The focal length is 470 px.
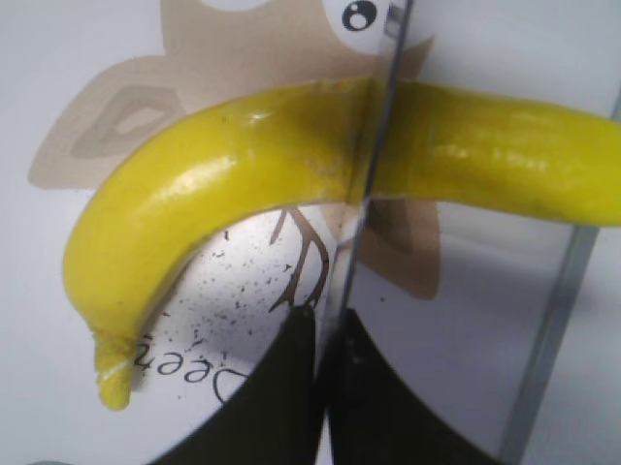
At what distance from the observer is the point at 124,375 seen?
14.1 cm

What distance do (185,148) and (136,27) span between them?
0.054 meters

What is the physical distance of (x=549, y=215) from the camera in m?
0.123

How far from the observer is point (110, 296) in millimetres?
125

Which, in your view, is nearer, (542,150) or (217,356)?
(542,150)

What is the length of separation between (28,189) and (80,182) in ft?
0.055

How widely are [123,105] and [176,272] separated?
57mm

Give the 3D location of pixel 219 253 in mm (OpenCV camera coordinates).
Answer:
(-30, 11, 153)

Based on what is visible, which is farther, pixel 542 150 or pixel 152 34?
pixel 152 34

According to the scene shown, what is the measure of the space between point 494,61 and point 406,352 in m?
0.095

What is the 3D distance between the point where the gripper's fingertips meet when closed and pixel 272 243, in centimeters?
4.3

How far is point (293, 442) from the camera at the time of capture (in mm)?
68

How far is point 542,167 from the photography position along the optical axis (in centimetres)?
11.8

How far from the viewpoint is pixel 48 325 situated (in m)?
0.158

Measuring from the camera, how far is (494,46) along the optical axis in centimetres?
14.5

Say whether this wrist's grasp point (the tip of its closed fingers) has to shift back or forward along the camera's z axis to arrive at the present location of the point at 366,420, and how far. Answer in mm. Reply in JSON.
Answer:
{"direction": "back", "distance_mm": 49}

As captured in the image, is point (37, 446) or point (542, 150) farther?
point (37, 446)

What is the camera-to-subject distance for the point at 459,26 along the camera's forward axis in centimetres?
14.4

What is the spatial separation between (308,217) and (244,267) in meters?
0.026

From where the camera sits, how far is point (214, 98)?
0.482 ft

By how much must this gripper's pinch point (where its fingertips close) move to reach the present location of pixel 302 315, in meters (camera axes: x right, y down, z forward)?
(-0.005, -0.010, -0.008)

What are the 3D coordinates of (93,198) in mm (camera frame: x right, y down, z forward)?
(-55, -5, 121)

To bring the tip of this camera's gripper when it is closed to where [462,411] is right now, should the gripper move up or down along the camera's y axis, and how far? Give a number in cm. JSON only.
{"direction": "down", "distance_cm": 3.2}

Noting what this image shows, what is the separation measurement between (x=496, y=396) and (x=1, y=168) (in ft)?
0.575

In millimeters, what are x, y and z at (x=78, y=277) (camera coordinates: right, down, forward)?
(-60, 15, 123)
